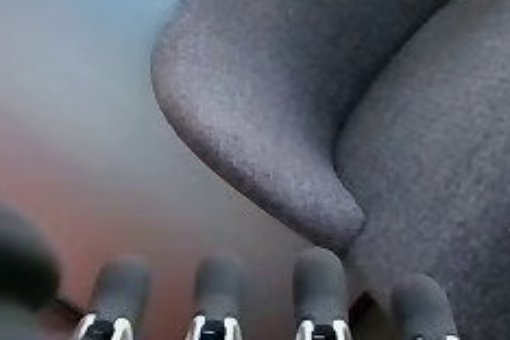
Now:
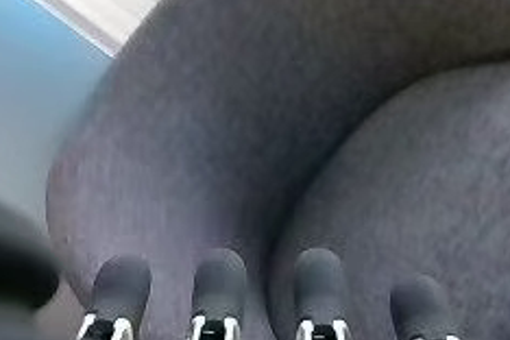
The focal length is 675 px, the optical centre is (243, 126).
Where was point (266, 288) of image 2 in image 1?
[334, 154]
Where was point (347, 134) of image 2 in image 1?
[414, 28]
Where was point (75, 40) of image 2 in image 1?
out of view
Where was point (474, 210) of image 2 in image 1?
out of view
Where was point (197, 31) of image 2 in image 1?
out of view
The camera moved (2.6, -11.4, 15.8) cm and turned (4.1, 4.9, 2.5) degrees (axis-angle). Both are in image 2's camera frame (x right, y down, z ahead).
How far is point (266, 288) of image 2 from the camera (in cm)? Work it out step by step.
In image 1: (334, 154)
Lens distortion: small
With the camera's turn undone = (334, 154) rotated by (-4.1, -4.9, -2.5) degrees = (278, 199)
Parallax in y = 199 - 288 = -89 px
Pixels from centre = 199 - 126 = 73 px
Depth = (focal length × move down - pixels from centre × move ahead) / parallax = (675 × (-11.4) - 73 × 15.8) / (-89) = (-7695 - 1153.4) / (-89) = -8848.4 / (-89) = 99.4 cm
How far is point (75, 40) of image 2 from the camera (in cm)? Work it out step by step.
In image 1: out of view, so can't triangulate
Estimated depth ≈ 119.9 cm
